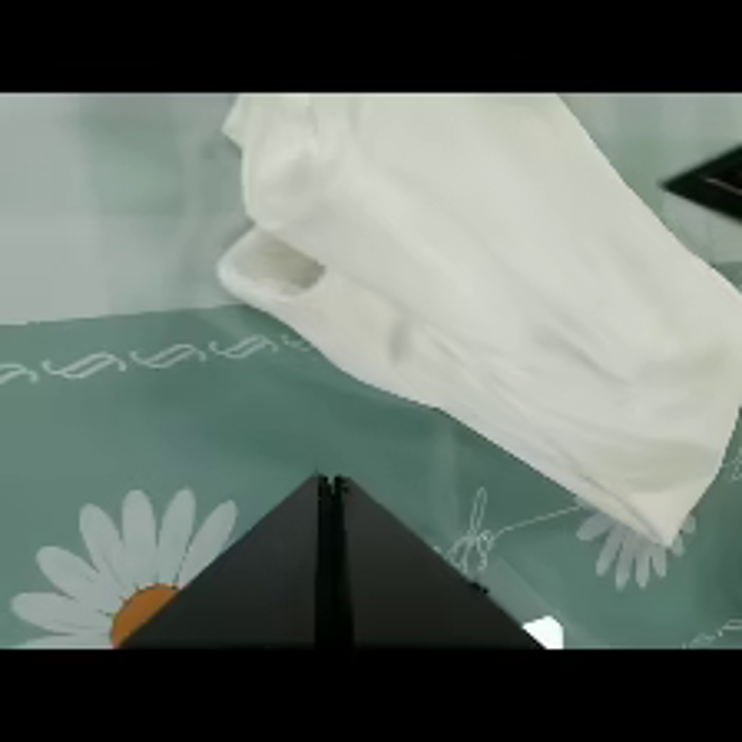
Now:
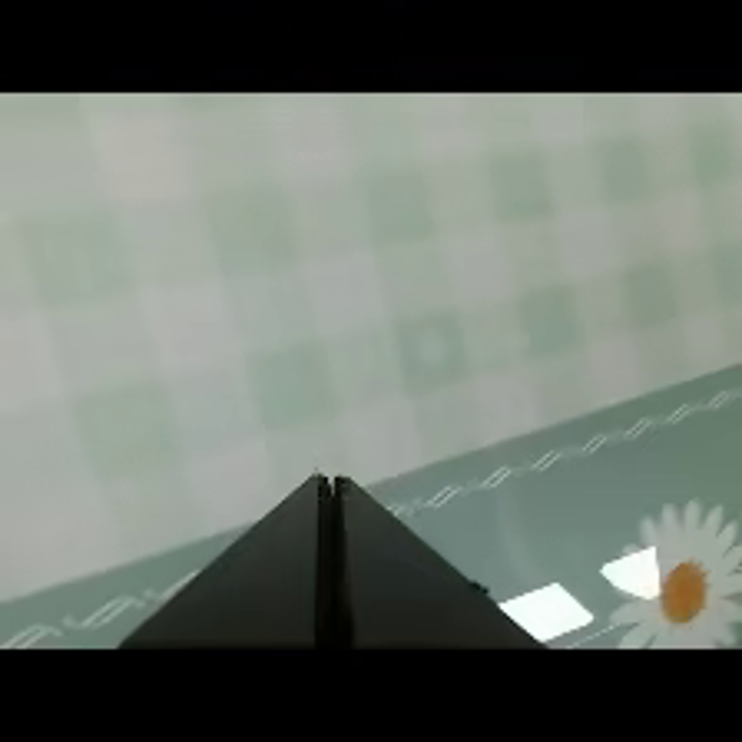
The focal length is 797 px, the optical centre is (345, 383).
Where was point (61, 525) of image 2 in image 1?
[54, 241]
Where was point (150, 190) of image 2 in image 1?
out of view
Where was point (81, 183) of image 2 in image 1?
out of view
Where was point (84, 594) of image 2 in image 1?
[69, 322]
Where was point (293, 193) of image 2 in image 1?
out of view
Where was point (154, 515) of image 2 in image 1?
[151, 256]
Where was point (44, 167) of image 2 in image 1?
out of view
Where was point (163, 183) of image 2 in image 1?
out of view
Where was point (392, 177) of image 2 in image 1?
out of view
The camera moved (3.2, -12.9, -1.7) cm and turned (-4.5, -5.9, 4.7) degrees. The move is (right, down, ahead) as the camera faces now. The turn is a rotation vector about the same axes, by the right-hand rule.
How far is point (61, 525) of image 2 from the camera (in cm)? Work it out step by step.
In image 1: (54, 241)
Lens distortion: small
With the camera's turn undone = (54, 241) rotated by (4.5, 5.9, -4.7) degrees = (127, 202)
Parallax in y = 202 − 525 = -323 px
Pixels from centre = 202 − 383 = -181 px
Depth = (focal length × move down − pixels from centre × move ahead) / parallax = (797 × (-12.9) − (-181) × (-1.7)) / (-323) = (-10281.3 − 307.7) / (-323) = -10589 / (-323) = 32.8 cm
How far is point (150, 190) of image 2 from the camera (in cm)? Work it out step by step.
In image 1: out of view, so can't triangulate
Depth ≈ 33.6 cm
